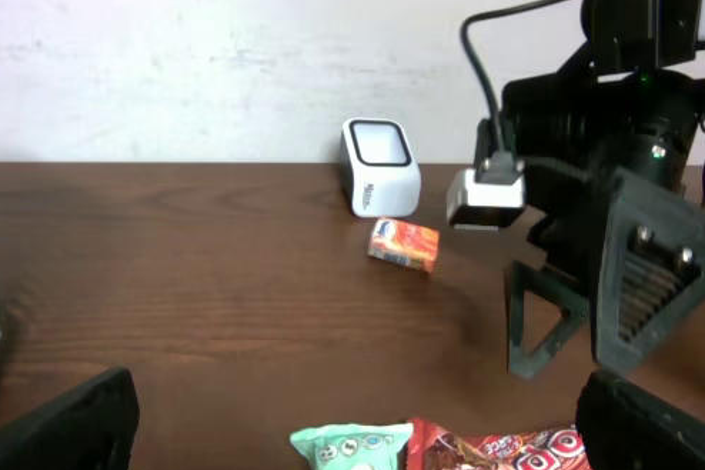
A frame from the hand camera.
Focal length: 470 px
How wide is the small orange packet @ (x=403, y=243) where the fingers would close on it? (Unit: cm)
7.4 centimeters

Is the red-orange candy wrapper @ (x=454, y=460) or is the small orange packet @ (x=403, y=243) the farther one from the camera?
the small orange packet

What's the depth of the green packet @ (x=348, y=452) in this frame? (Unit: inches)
11.9 inches

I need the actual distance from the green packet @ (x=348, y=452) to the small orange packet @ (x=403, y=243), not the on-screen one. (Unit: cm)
25.7 centimeters

